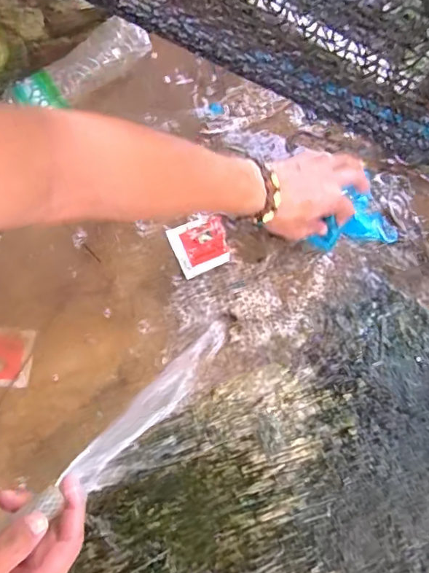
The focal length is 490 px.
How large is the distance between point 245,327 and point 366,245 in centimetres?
18.1

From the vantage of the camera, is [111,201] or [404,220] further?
[404,220]

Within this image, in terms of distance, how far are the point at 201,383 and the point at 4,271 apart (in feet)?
0.881

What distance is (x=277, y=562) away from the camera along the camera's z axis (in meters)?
0.511

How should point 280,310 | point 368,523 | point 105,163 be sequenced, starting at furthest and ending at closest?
point 280,310, point 368,523, point 105,163

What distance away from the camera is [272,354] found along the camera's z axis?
22.72 inches

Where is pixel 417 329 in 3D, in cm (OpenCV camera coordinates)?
(23.1, 4.8, 57.1)

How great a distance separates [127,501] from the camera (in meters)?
0.545

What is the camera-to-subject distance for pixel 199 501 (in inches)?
21.14

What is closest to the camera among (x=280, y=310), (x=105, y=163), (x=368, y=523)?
(x=105, y=163)

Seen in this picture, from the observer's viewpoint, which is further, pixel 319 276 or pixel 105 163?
pixel 319 276

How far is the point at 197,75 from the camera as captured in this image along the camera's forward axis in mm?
607

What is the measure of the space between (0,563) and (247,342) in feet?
1.076

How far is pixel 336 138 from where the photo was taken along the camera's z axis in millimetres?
616

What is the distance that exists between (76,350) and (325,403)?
0.289 m

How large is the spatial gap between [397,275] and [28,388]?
0.464 metres

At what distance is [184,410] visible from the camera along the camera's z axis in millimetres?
570

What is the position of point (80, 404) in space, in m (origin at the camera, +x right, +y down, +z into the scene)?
(-0.154, 0.134, 0.569)

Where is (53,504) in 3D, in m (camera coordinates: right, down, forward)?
(-0.116, 0.156, 0.363)

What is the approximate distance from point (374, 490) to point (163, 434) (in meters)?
0.226

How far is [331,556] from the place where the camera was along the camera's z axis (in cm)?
50.8

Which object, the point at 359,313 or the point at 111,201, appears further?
the point at 359,313

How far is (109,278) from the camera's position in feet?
1.925
